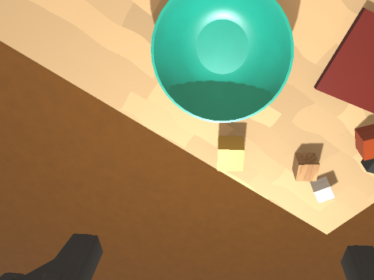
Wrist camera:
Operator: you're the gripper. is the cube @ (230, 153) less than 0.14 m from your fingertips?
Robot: Nope
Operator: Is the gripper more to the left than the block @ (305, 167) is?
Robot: Yep
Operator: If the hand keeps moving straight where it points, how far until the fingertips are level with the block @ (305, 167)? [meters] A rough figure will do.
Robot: Roughly 0.28 m
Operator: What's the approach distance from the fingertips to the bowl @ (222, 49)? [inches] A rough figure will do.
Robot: Roughly 12 in
